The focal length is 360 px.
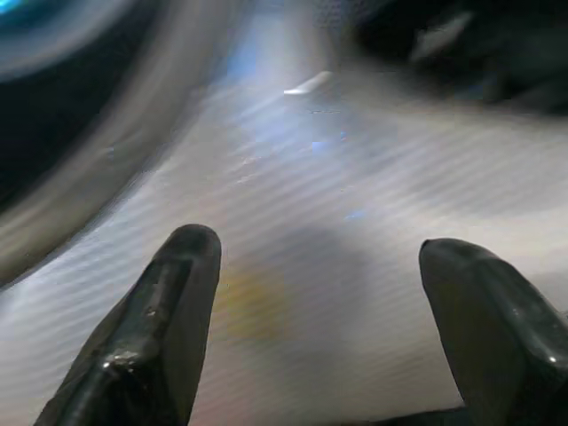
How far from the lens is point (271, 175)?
0.22 metres

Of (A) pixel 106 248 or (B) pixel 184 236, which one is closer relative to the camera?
(B) pixel 184 236

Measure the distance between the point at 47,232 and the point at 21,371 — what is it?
132mm

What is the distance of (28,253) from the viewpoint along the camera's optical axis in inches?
6.28

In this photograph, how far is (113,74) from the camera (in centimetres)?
15.9

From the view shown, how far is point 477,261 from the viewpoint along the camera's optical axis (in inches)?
3.01

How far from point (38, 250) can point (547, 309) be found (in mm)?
187

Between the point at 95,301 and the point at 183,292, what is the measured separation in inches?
7.56

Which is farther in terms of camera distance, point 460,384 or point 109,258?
point 109,258

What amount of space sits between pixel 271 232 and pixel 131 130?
0.10 metres

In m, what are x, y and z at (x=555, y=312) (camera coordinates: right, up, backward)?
(0.046, -0.017, -0.062)

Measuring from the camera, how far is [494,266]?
7.3 cm

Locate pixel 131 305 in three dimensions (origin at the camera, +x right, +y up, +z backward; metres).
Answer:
(-0.027, -0.016, -0.061)

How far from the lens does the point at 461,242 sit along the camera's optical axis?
89 mm

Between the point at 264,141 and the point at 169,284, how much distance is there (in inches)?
6.32

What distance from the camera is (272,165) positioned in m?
0.22

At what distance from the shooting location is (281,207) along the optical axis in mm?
231

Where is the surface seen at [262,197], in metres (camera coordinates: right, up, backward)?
(-0.017, 0.010, -0.225)

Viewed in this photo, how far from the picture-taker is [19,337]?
0.22m

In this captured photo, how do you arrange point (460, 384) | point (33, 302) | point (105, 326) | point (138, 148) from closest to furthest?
point (105, 326) < point (460, 384) < point (138, 148) < point (33, 302)

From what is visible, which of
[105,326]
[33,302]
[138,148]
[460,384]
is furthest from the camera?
[33,302]

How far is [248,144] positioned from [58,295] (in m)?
0.15

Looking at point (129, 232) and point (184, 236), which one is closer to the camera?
point (184, 236)
